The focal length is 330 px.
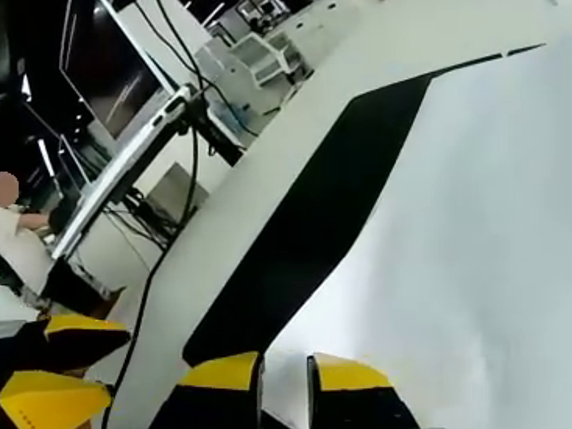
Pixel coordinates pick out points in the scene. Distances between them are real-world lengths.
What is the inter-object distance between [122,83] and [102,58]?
0.056 m

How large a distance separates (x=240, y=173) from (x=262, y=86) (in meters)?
2.997

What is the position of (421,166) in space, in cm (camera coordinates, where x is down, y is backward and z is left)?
(-3.1, -19.9, -8.8)

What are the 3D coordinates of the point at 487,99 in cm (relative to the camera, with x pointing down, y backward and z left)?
(-8.2, -19.3, -14.4)

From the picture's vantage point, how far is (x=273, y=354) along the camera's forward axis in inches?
6.72

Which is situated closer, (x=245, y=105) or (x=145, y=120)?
(x=145, y=120)

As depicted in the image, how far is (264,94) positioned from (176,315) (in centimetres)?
325.0

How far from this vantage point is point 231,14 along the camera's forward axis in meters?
4.519

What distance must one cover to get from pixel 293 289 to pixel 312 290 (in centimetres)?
1.6

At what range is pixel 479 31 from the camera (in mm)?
275

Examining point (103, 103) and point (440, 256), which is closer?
point (440, 256)

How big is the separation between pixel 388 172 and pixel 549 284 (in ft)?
0.470

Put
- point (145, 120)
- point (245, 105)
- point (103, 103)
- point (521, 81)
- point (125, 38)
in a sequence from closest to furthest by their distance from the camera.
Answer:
point (521, 81) → point (125, 38) → point (145, 120) → point (103, 103) → point (245, 105)

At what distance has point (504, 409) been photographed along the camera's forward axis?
0.076 m

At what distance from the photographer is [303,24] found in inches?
94.01

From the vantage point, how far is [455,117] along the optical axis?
0.206 metres

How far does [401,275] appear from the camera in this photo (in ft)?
0.497

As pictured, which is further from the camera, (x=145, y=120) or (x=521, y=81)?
(x=145, y=120)

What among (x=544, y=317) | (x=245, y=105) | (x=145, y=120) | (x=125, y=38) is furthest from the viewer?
(x=245, y=105)

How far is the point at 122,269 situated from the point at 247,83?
2.380m

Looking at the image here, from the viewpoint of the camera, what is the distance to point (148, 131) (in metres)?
0.354

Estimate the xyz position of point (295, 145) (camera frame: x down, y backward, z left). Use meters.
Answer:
(-0.079, -0.376, -0.011)

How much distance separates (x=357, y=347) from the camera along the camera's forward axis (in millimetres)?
139
